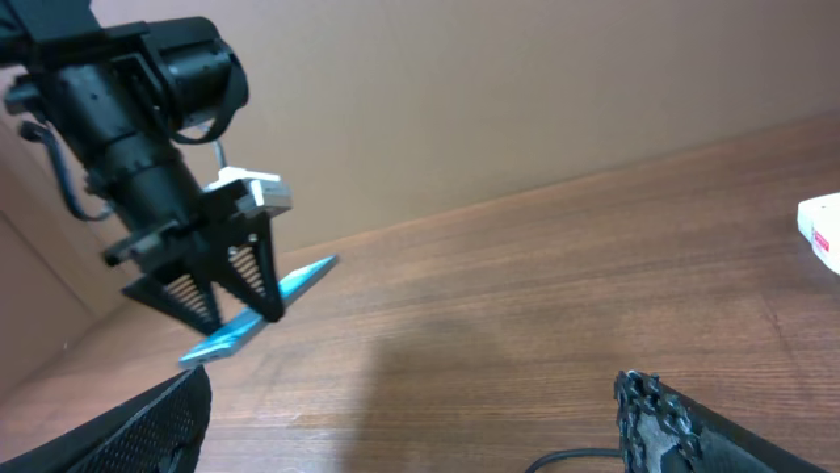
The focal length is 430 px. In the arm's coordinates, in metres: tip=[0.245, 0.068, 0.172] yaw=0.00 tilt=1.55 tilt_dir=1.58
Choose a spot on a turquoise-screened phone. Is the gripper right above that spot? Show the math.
Turquoise-screened phone: at (309, 279)
Going straight down, the gripper lands: below the picture
Offset right in the picture ≈ -0.137 m
Offset up in the picture ≈ 0.247 m
Picture right, in the arm's axes = (cos(yaw), sin(yaw)) = (cos(0.00), sin(0.00)) = (1.000, 0.000)
Picture up, in the arm's axes = (-sin(yaw), cos(yaw)) = (0.000, 1.000)
Move = offset right × picture right + offset up × picture up = -0.137 × (1.000, 0.000) + 0.247 × (0.000, 1.000) = (-0.137, 0.247) m
Target = tip + move = (0.245, 0.068) + (-0.137, 0.247) = (0.108, 0.315) m
Length of the move = √((-0.137)² + 0.247²) = 0.282 m
Lined up (within 0.02 m)? 0.282 ≥ 0.02, so no
